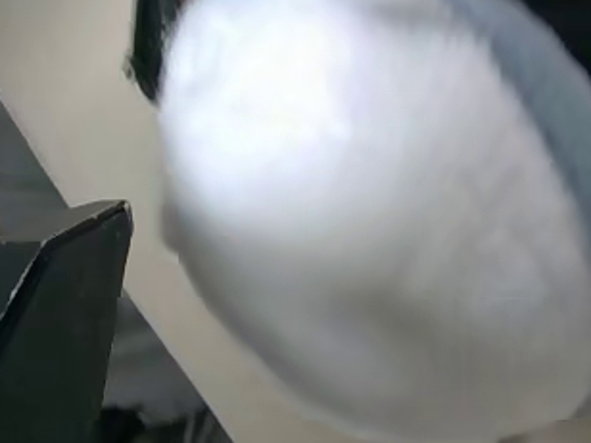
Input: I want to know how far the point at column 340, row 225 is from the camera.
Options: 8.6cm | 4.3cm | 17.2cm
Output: 8.6cm
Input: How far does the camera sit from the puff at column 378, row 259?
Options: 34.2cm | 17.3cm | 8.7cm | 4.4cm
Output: 8.7cm
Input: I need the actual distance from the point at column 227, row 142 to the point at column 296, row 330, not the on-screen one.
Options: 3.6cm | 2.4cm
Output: 2.4cm
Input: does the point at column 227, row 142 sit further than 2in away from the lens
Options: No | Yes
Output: Yes
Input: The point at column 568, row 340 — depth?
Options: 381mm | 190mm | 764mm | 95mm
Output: 95mm
